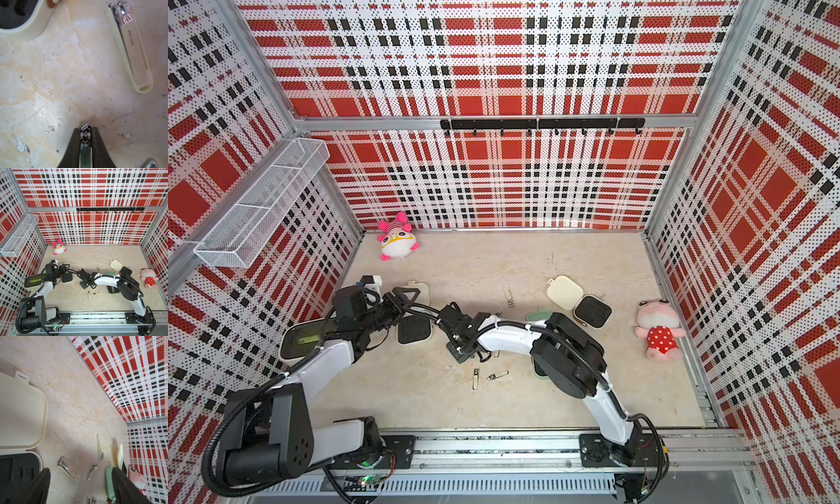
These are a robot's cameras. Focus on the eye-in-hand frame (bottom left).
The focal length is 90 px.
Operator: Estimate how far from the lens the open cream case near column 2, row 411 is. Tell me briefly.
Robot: Somewhere near 13.8cm.
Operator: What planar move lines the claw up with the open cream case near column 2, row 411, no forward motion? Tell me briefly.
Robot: Just 11.4cm left and 3.5cm up.
